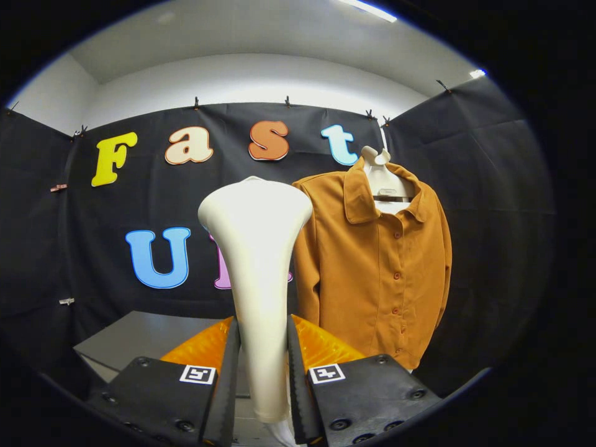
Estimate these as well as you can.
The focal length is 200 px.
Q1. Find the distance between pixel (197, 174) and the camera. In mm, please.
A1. 856

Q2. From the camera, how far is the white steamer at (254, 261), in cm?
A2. 12.1

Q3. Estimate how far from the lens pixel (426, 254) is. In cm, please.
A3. 43.1

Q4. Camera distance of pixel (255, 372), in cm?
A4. 9.8

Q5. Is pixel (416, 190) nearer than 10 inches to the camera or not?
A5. No.

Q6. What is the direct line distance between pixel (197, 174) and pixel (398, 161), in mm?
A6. 1181

